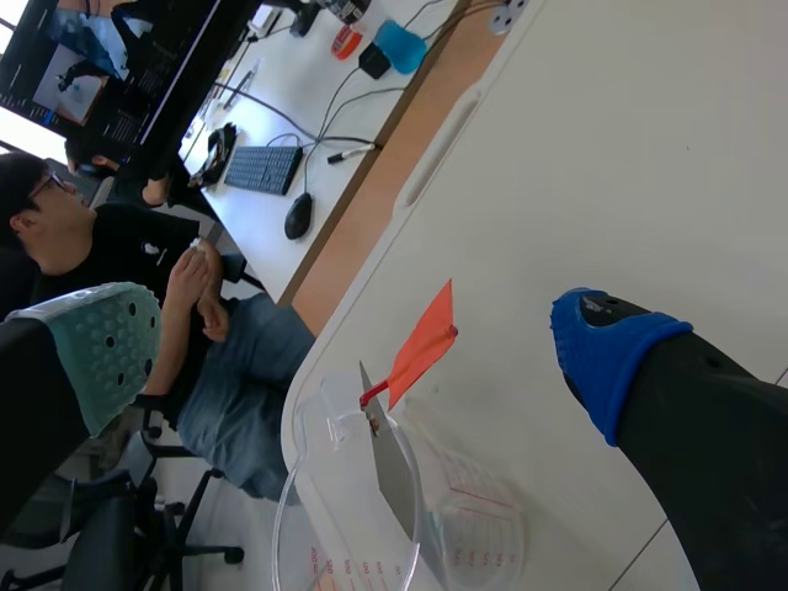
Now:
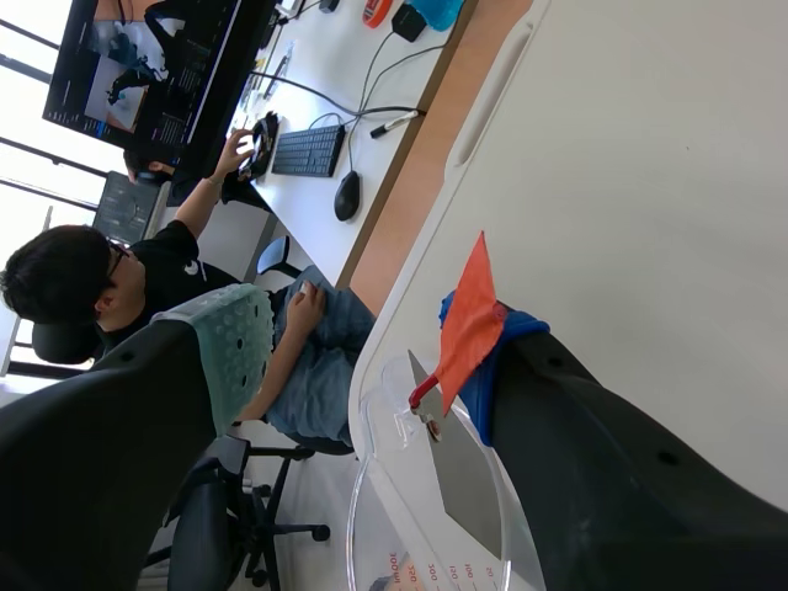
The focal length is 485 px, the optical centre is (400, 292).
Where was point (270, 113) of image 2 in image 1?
[229, 125]
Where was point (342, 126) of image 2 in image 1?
[301, 148]
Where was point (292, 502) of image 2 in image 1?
[206, 523]
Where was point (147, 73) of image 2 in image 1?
[106, 68]
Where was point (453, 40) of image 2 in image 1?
[414, 84]
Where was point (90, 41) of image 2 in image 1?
[49, 28]
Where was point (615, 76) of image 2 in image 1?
[542, 150]
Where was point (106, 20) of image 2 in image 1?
[70, 10]
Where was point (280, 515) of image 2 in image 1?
[192, 535]
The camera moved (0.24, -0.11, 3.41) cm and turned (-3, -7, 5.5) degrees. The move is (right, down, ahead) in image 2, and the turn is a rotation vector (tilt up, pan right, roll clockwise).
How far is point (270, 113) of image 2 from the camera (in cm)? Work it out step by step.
Same point in image 1: (229, 125)
Lens distortion: small
Corrected for the turn = (229, 125) rotated by (3, 7, -5.5) degrees = (275, 117)
Disparity in x = 275 - 270 = 5 px, too small to triangulate
Depth ≈ 144.8 cm
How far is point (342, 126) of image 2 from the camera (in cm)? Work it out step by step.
Same point in image 1: (301, 148)
Lens distortion: small
Corrected for the turn = (301, 148) rotated by (3, 7, -5.5) degrees = (346, 130)
Disparity in x = 346 - 342 = 4 px, too small to triangulate
Depth ≈ 102.9 cm
